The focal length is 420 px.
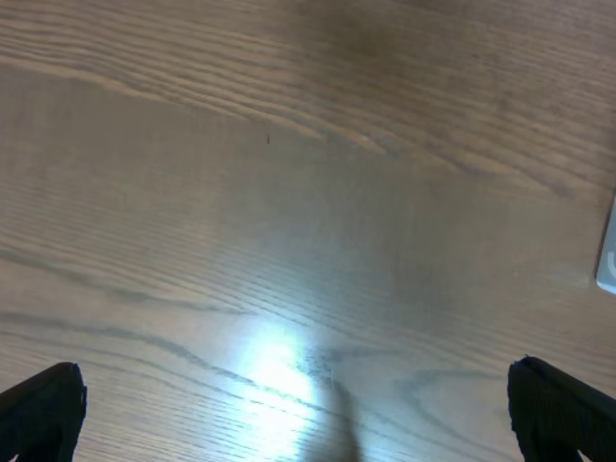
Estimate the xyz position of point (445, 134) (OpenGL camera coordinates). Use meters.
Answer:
(0.132, 0.093, -0.398)

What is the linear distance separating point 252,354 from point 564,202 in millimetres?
336

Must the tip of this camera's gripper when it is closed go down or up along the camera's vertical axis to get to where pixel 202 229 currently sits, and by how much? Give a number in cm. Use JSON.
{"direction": "up", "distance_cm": 3.6}

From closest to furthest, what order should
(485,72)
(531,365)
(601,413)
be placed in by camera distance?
(601,413) < (531,365) < (485,72)

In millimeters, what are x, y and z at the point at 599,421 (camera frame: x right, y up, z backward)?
(47, -30, -66)

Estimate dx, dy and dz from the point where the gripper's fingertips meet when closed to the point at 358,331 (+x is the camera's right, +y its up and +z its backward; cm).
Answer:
(5.0, -6.4, -31.1)

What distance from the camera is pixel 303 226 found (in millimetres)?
406

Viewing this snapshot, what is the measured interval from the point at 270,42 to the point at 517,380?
386 millimetres

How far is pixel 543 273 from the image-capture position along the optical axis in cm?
39.9

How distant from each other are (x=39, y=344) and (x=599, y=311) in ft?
1.827

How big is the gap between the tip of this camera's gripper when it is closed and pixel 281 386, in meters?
0.339

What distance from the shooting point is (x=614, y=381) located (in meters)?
0.400

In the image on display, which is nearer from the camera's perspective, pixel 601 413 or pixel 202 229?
pixel 601 413

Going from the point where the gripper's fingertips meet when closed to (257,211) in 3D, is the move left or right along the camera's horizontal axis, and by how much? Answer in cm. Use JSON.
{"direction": "left", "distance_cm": 4.9}

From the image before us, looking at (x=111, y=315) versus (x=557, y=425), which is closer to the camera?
(x=557, y=425)

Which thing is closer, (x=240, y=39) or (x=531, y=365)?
(x=531, y=365)

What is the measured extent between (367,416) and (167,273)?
0.796 feet

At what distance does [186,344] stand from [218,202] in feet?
0.476

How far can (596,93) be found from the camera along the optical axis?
0.392 metres

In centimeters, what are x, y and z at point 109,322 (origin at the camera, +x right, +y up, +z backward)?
(-19.9, -9.2, -41.6)

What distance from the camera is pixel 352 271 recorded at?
0.405m

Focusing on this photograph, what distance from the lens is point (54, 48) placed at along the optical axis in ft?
1.342

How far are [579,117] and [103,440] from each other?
56.7 cm

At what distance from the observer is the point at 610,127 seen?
392 mm

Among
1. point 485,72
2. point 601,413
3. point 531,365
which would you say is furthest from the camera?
point 485,72

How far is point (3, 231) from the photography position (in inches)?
16.41

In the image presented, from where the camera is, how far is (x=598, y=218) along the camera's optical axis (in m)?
0.396
